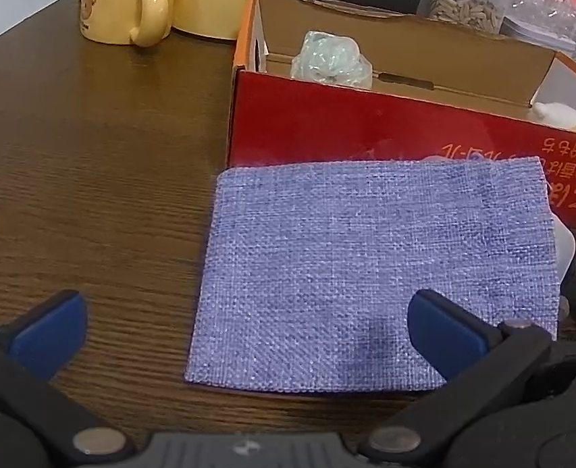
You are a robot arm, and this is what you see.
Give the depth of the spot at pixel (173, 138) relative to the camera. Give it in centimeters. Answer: about 32.2 cm
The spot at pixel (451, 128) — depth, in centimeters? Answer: about 26.0 cm
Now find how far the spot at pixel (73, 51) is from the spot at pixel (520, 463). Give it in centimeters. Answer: about 47.1 cm
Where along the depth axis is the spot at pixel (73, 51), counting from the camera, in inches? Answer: about 16.4 in
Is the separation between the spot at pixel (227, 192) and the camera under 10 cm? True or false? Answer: false
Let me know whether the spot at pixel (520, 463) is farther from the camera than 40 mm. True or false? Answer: true
